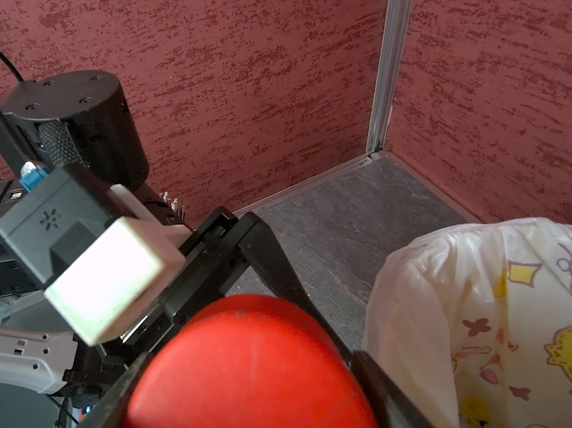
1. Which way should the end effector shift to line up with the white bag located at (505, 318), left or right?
Right.
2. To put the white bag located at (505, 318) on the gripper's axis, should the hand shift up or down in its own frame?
Down.
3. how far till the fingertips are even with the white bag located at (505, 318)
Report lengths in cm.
11.5 cm.
